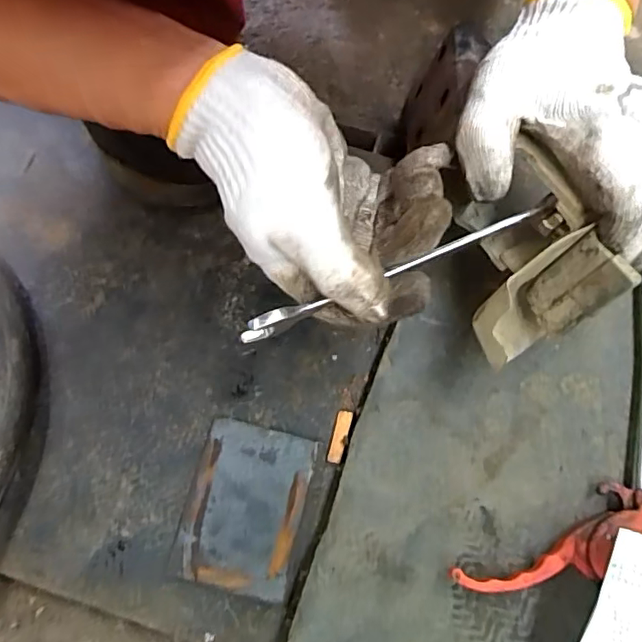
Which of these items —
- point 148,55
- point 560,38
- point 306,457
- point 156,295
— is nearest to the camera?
point 148,55

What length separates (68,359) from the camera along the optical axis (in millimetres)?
376

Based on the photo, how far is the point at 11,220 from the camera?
407 millimetres

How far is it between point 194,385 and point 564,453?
0.802 ft

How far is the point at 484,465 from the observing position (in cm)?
33.7

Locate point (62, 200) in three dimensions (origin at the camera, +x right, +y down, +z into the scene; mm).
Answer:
(-199, -92, 415)

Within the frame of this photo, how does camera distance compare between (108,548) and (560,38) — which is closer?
(560,38)

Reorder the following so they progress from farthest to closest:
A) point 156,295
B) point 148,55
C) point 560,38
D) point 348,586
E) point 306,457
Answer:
1. point 156,295
2. point 306,457
3. point 348,586
4. point 560,38
5. point 148,55

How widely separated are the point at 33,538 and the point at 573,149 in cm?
38.3

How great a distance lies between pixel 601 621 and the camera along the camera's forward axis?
0.920 ft

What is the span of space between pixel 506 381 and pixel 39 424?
12.19 inches

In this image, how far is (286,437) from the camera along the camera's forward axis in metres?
0.35

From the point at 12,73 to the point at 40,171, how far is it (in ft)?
0.62

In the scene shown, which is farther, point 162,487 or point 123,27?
point 162,487

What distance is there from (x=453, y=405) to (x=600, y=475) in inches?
3.85

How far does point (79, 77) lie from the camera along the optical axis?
0.809ft

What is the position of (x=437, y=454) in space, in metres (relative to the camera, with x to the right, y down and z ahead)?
(0.073, 0.084, 0.339)

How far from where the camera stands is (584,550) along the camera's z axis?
30.5 centimetres

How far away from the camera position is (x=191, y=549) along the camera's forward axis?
1.082ft

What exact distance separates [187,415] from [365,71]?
12.37 inches

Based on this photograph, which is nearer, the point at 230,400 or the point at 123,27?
the point at 123,27

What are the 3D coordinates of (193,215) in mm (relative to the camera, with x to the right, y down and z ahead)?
(-97, -81, 411)

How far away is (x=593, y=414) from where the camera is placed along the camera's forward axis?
1.138ft
